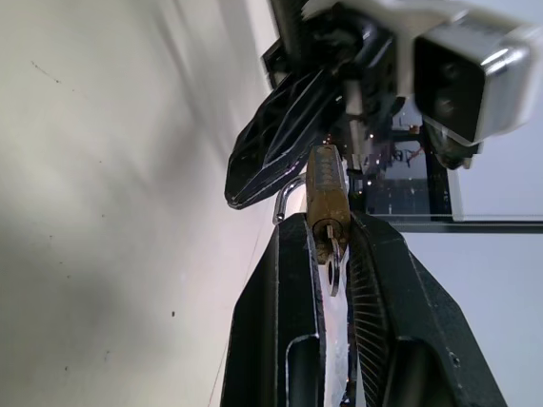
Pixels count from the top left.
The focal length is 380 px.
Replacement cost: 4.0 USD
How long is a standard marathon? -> A standard marathon is 42.195 kilometres, or about 26.2 miles.
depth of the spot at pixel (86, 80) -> 14.4 centimeters
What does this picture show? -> It shows a close view along black gripper jaws with a worn brass padlock at their tips, a pale marked surface on the left, and blurry black and silver equipment behind.
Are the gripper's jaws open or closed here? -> Nearly closed, with a narrow gap
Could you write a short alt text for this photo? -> A brass padlock sits at the tips of a black robotic gripper, with a pale speckled surface to one side.
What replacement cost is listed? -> 4.0 USD
